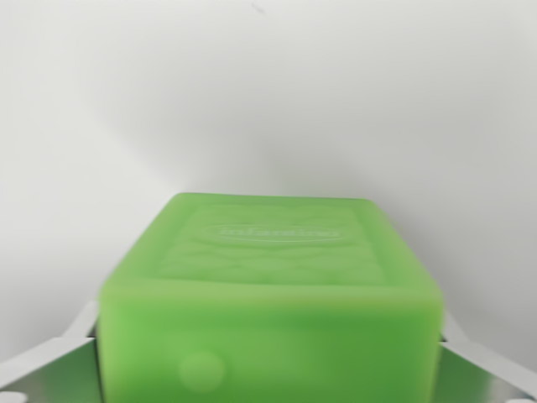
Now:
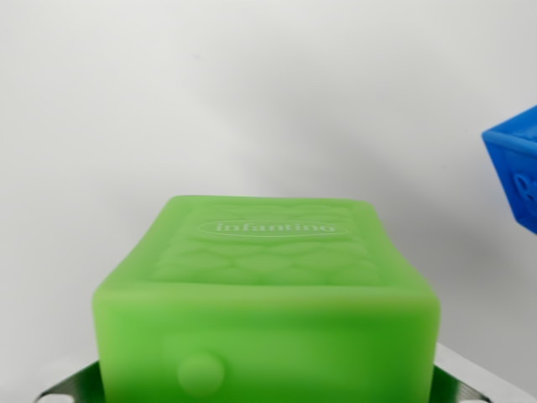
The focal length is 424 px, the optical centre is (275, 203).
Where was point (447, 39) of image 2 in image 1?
out of view
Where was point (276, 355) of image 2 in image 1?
moved
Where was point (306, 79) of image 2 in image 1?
[468, 90]
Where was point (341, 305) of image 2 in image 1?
moved
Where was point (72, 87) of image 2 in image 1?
[14, 41]
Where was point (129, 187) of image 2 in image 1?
[99, 241]
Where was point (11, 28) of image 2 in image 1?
out of view
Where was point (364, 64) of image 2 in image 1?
out of view
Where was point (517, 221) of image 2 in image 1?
out of view
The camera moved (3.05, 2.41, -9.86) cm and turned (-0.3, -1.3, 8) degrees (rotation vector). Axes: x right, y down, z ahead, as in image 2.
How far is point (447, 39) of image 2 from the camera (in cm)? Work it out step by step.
In image 1: out of view, so can't triangulate
Depth by eye ≈ 19.9 cm
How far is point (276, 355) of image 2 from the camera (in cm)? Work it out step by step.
In image 1: it moved, so can't triangulate
Depth by eye ≈ 7.0 cm
